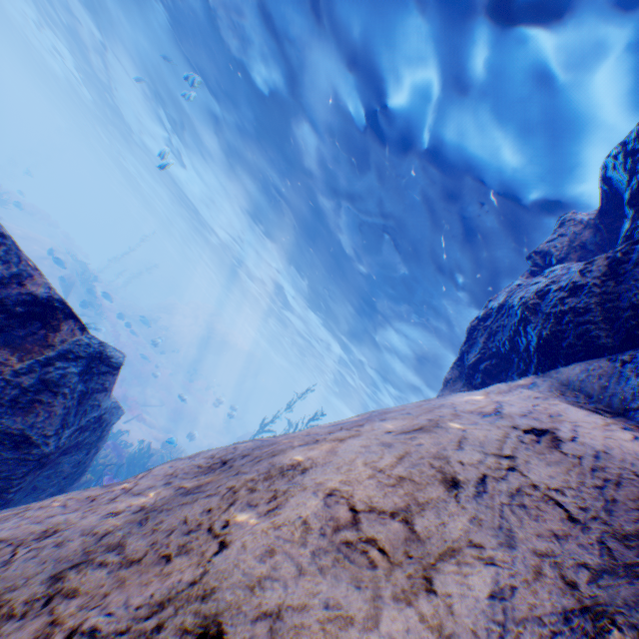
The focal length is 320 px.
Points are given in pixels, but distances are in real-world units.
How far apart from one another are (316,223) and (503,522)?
1302cm

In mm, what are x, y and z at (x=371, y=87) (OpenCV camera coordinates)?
(1200, -5316, 7316)

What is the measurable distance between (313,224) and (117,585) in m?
13.5

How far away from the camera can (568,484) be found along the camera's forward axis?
1852 mm

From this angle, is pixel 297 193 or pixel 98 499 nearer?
pixel 98 499

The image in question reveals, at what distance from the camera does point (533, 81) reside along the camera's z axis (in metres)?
5.14

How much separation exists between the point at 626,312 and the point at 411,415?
210cm

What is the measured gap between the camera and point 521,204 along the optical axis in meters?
6.62

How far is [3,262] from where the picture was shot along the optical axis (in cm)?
313

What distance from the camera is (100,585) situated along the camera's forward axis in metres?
1.52

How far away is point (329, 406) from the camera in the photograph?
50594mm

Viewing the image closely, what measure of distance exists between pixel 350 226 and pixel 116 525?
11130mm

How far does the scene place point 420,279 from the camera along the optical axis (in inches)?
427

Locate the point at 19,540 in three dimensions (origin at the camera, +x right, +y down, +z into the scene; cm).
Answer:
(-196, 145, 209)

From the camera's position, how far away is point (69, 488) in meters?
5.62

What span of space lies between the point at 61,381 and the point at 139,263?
56128 millimetres

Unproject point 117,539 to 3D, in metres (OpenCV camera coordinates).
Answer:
(-1.17, 1.27, 1.84)

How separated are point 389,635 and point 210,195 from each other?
23.9 meters

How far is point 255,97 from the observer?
10758 millimetres

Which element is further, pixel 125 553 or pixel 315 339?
pixel 315 339

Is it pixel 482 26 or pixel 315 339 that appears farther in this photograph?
pixel 315 339

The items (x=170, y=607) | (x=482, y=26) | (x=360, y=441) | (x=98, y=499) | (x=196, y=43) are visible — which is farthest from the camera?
(x=196, y=43)

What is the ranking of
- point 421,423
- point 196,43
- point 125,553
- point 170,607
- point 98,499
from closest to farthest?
point 170,607
point 125,553
point 421,423
point 98,499
point 196,43
